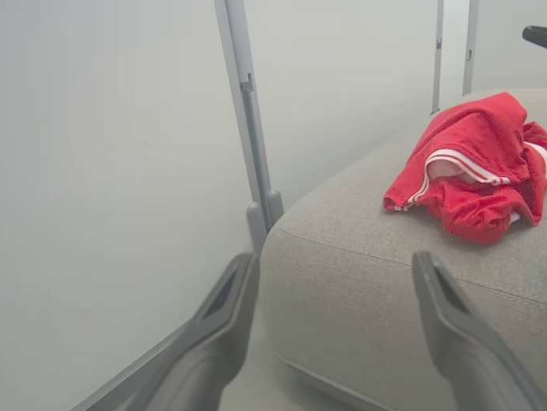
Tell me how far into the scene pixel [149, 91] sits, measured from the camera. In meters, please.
Roughly 0.664 m
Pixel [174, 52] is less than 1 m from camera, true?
Yes
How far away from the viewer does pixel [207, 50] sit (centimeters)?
Roughly 73.2 cm
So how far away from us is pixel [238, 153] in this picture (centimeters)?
Roughly 83.0 cm
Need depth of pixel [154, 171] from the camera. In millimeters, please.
Roughly 693 mm
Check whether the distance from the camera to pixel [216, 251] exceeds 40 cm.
Yes
